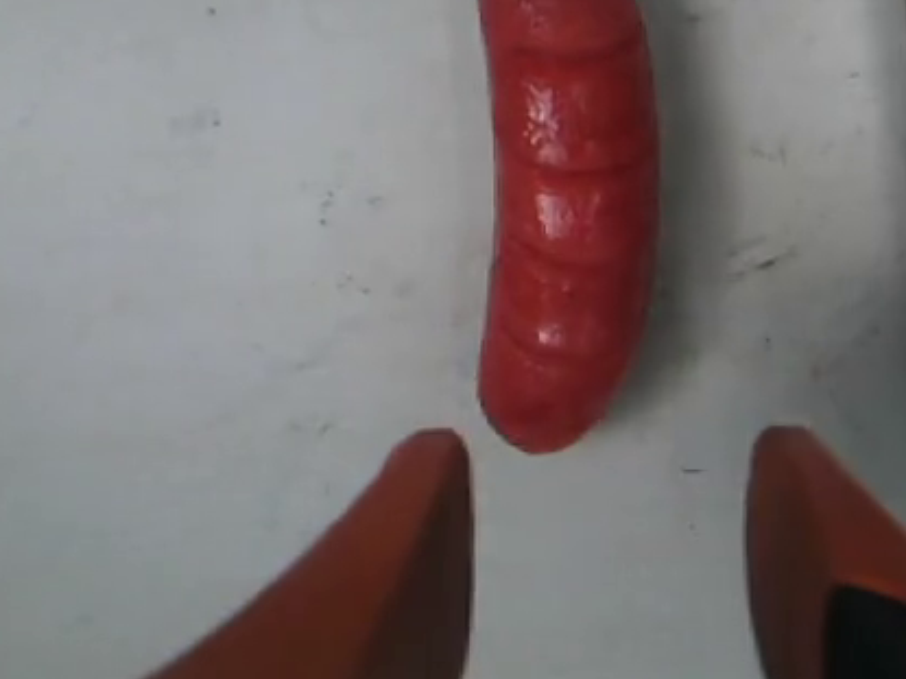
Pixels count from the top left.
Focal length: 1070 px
**How far forward along the tool axis does the sausage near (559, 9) sit relative to the gripper's fingertips? No need to be exact. Tell me briefly.**
I'd say 3 inches.

**To have my jaws aim straight at the sausage, which way in my camera view: up or down? Tell me briefly.**
The gripper should go up.

